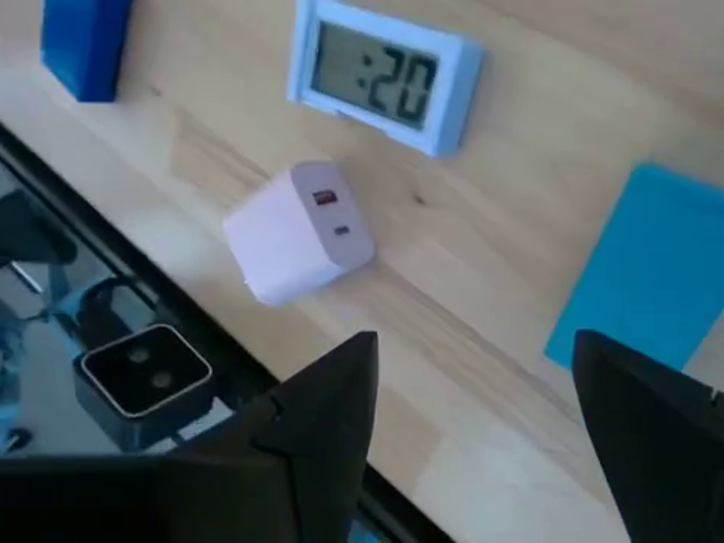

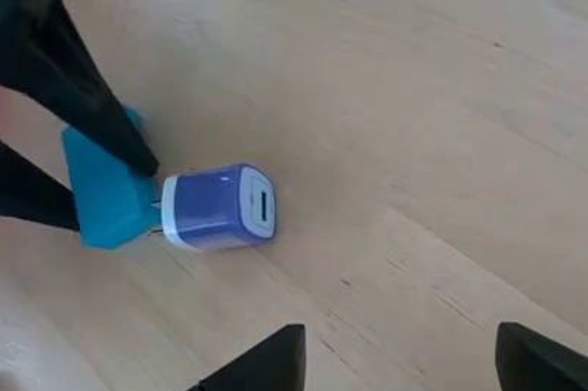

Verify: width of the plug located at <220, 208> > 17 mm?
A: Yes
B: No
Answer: A: Yes
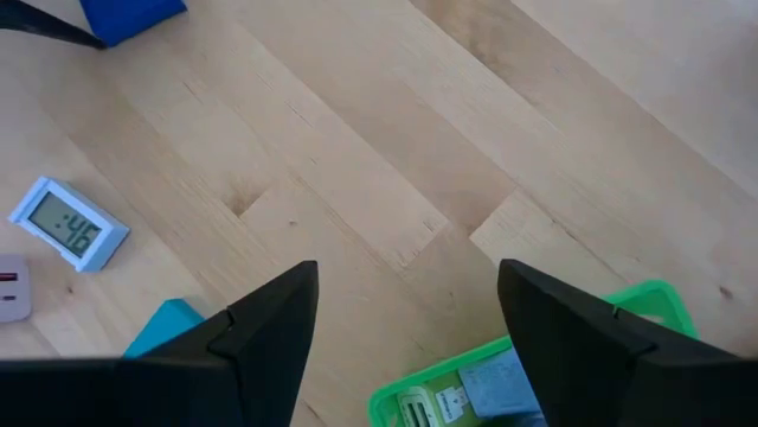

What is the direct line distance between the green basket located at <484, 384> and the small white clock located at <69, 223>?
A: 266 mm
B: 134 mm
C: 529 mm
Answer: A: 266 mm
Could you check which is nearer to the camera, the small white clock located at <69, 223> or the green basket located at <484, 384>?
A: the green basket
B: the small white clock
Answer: A: the green basket
